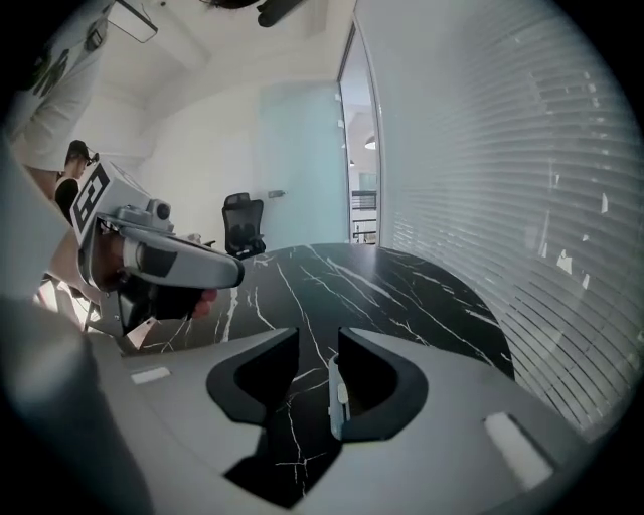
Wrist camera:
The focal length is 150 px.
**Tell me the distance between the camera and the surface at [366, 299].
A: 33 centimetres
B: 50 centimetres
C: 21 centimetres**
A

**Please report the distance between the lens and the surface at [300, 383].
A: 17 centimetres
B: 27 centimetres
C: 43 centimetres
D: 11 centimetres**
A

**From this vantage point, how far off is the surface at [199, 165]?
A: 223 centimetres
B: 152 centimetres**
B

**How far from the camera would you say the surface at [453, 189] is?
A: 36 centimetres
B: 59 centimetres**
A

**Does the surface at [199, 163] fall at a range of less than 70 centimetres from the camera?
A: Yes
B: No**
B

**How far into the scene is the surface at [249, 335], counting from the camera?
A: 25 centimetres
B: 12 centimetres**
A

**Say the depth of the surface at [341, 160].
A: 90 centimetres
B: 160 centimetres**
B

